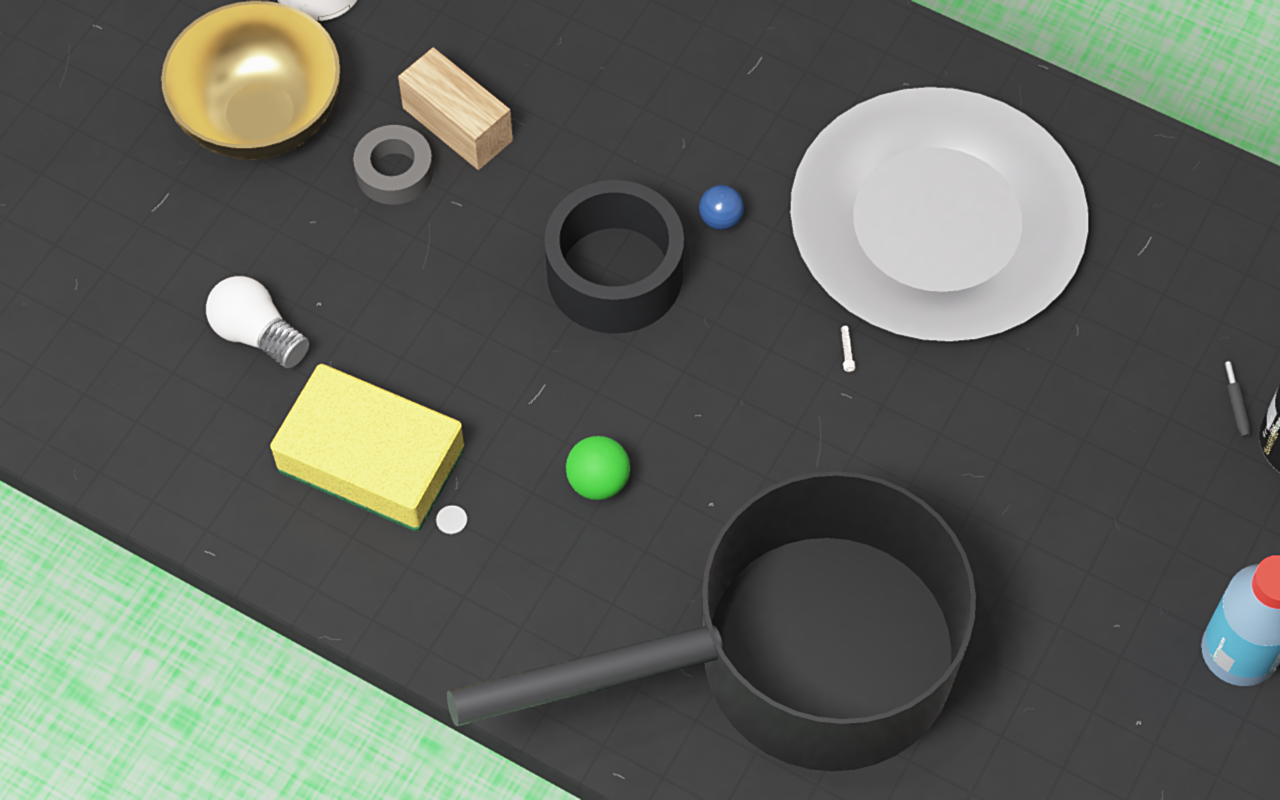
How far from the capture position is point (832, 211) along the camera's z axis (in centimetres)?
179.4

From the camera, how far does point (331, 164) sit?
182.6 cm

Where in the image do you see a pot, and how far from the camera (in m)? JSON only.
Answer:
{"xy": [802, 626], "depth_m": 1.654}

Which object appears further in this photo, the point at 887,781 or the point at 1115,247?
the point at 1115,247

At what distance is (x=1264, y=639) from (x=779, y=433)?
1.166 feet

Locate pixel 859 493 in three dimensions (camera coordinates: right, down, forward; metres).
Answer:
(0.141, 0.060, 1.621)

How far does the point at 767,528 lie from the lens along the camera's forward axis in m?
1.646

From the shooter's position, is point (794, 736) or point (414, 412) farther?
point (414, 412)

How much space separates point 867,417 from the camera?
173.0 cm

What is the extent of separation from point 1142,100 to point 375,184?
1075 millimetres

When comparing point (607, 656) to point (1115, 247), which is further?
point (1115, 247)

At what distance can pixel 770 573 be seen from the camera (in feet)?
5.485

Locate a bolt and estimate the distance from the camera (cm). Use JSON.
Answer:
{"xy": [847, 350], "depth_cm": 174.7}

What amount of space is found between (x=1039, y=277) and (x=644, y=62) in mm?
337

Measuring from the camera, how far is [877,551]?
5.508ft

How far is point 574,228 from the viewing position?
1776 millimetres

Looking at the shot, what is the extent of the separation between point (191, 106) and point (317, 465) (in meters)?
0.321

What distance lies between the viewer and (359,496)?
5.514 feet

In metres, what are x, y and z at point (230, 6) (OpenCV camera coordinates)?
(-0.297, -0.285, 1.827)
